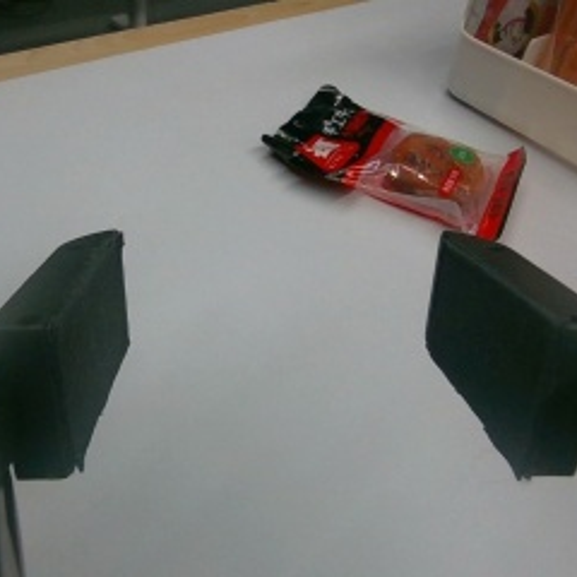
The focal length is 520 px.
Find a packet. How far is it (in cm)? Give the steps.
Position in the image: (397, 164)
Edge pixels: (287, 122), (513, 197)
Span in pixels = √((513 − 287)² + (197 − 122)²) = 238 px
True span ≈ 15.0 cm
Distance from the camera = focal length × true span / span in pixels = 520 × 15.0 / 238 = 32.8 cm
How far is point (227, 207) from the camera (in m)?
0.300
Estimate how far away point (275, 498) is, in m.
0.195
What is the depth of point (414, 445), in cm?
21.6
